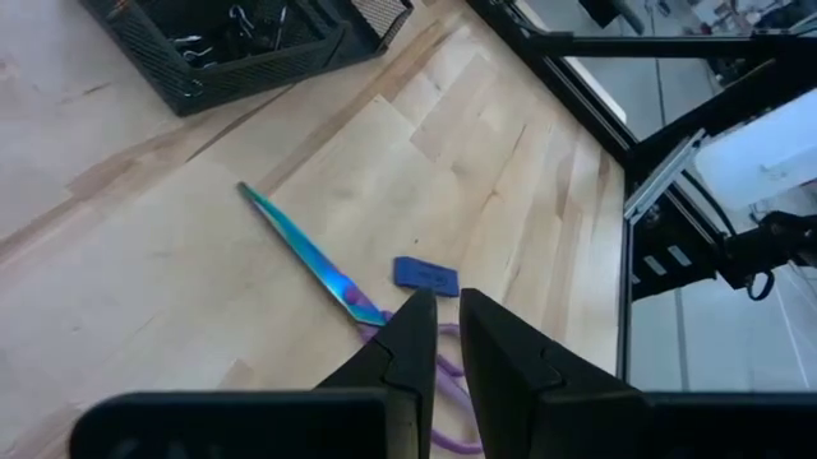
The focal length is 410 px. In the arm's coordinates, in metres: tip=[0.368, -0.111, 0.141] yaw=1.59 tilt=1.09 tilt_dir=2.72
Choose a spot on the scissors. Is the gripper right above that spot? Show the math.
Scissors: pixel (319, 268)
Where the gripper would land: (258, 393)
Error right in the picture ≈ 0.019 m
Error up in the picture ≈ 0.071 m
Picture right, in the arm's axes = (cos(yaw), sin(yaw)) = (cos(1.59), sin(1.59)) = (-0.019, 1.000)
Picture up, in the arm's axes = (-sin(yaw), cos(yaw)) = (-1.000, -0.019)
Move = error right × picture right + error up × picture up = 0.019 × (-0.019, 1.000) + 0.071 × (-1.000, -0.019) = (-0.071, 0.018) m
Goal = tip + move = (0.368, -0.111) + (-0.071, 0.018) = (0.297, -0.093) m
Distance to move = √((-0.071)² + 0.018²) = 0.073 m
Lined up (within 0.02 m)? 0.073 ≥ 0.02, so no
